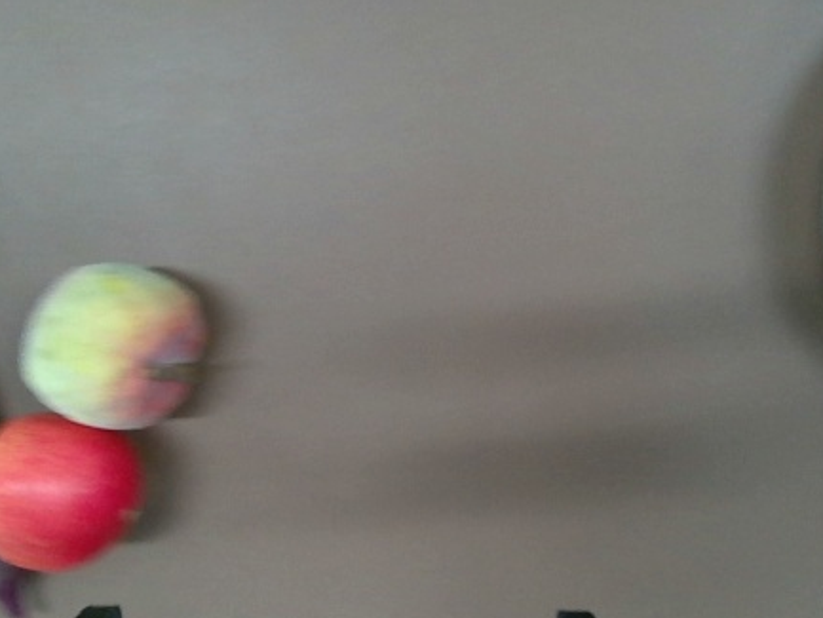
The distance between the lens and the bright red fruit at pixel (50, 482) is thirty-five centimetres.
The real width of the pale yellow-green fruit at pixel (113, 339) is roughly eight centimetres.
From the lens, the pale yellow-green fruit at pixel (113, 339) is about thirty-two centimetres away.
